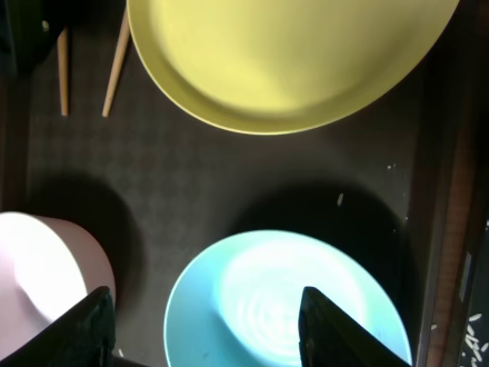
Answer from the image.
Measured directly from the gripper's fingertips, is the yellow plate at column 270, row 59 more than 38 cm away? Write 1 for yes and 0 for no. 0
Picture-wise, does getting the light blue bowl at column 213, row 358 to the yellow plate at column 270, row 59 require moving it down or up? up
